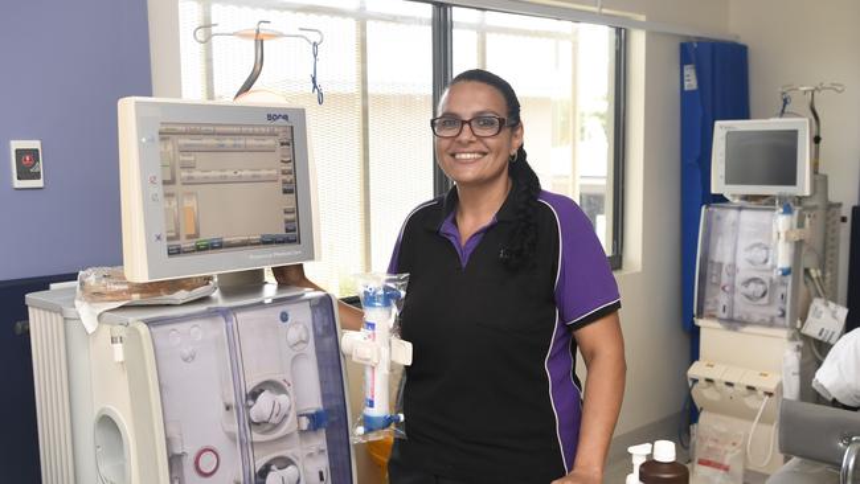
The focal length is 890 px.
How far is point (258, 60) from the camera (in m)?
1.979
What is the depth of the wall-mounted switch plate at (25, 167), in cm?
209.8
